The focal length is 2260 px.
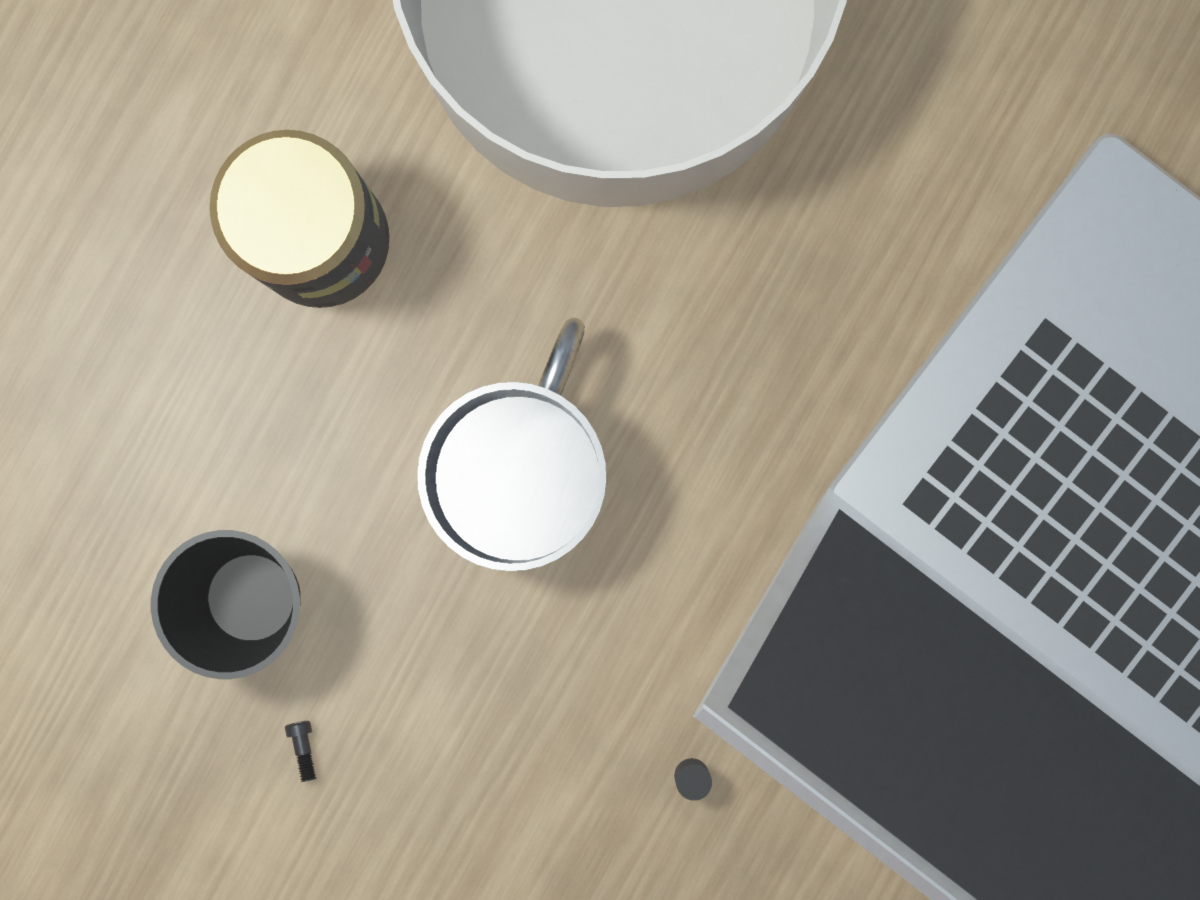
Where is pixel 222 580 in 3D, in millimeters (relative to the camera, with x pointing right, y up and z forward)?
(-179, -62, 1069)

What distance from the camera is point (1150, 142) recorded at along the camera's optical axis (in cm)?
107.8

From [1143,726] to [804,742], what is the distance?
0.751 ft

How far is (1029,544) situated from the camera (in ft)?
3.479

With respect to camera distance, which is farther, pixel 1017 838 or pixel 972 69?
pixel 972 69

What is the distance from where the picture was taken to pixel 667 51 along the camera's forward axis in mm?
1075

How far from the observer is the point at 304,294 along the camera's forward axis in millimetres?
1005

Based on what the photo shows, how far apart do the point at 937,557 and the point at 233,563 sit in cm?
33.3

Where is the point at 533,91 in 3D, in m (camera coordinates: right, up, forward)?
(-0.032, 0.171, 1.075)

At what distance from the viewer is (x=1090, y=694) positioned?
1057 mm

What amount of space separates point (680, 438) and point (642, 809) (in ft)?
0.581

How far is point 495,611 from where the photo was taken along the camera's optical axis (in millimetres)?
1073

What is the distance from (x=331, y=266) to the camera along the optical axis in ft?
3.142

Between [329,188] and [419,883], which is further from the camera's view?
[419,883]

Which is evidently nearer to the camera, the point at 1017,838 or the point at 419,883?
the point at 1017,838

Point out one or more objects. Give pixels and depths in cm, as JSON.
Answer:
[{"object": "can", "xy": [299, 218], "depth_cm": 95.5}, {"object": "bolt", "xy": [302, 748], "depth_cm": 106.1}]

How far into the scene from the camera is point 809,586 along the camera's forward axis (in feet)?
3.258

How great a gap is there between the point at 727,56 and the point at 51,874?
0.504 m
